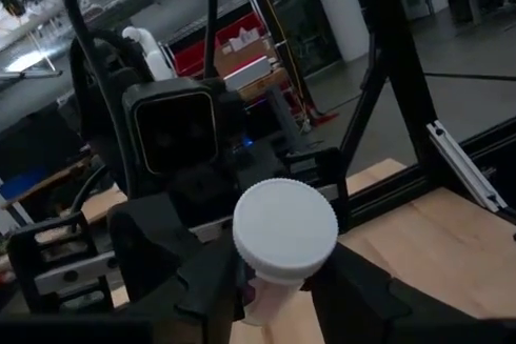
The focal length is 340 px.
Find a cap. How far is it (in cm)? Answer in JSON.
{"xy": [284, 225], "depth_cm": 8.6}
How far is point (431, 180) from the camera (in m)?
0.544
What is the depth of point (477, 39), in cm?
391.8
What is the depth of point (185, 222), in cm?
19.1
